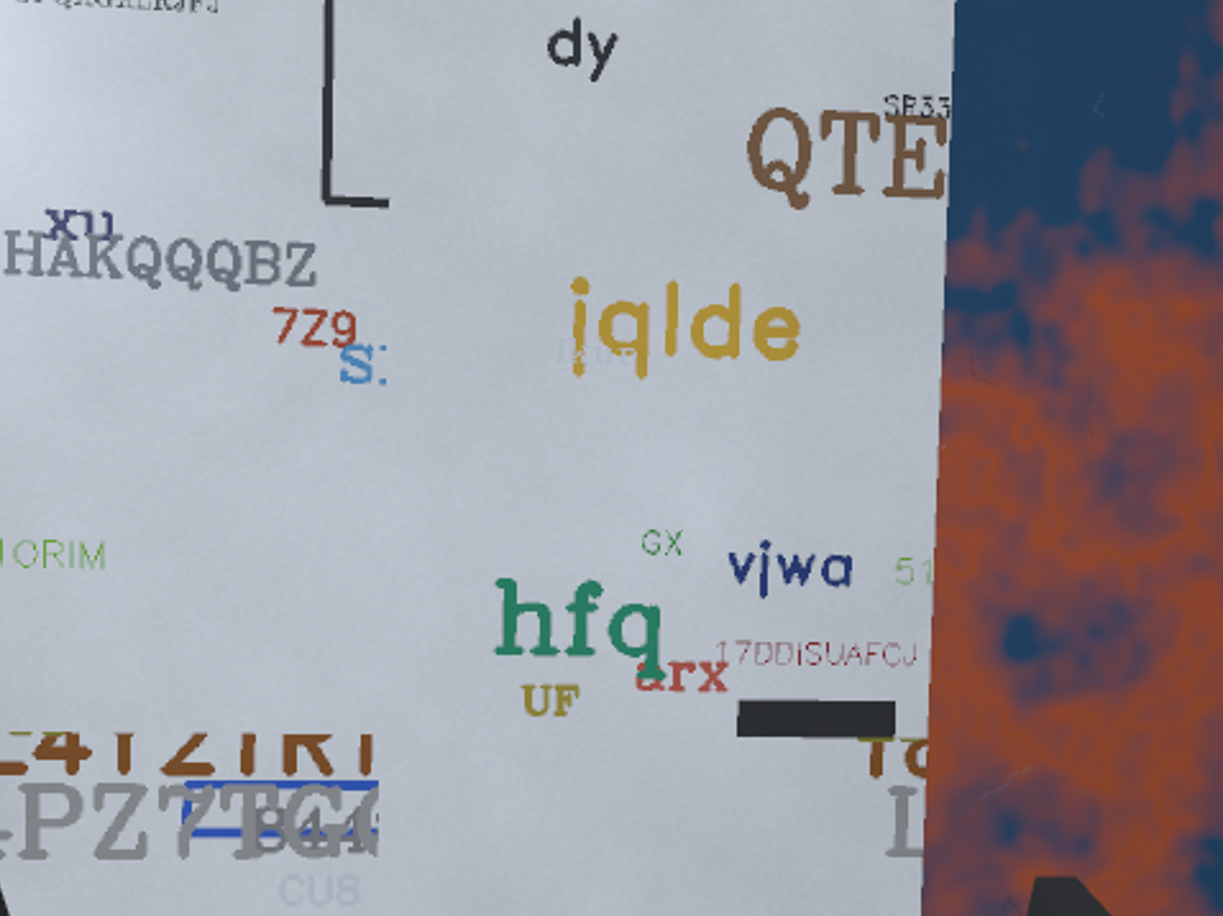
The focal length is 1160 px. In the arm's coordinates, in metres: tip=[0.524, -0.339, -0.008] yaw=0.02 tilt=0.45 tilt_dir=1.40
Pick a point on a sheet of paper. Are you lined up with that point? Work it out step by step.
Sheet of paper: at (372, 518)
Spot straight below the gripper: (510, 770)
Offset right in the image ≈ -0.021 m
Offset up in the image ≈ 0.038 m
Image right, in the arm's axes = (cos(yaw), sin(yaw)) = (cos(0.02), sin(0.02)) = (1.000, 0.020)
Image up, in the arm's axes = (-sin(yaw), cos(yaw)) = (-0.020, 1.000)
Move = offset right × image right + offset up × image up = -0.021 × (1.000, 0.020) + 0.038 × (-0.020, 1.000) = (-0.022, 0.038) m
New position = tip + move = (0.524, -0.339) + (-0.022, 0.038) = (0.502, -0.301) m
Distance to move = √((-0.022)² + 0.038²) = 0.044 m
Lined up (within 0.02 m)? 0.044 ≥ 0.02, so no
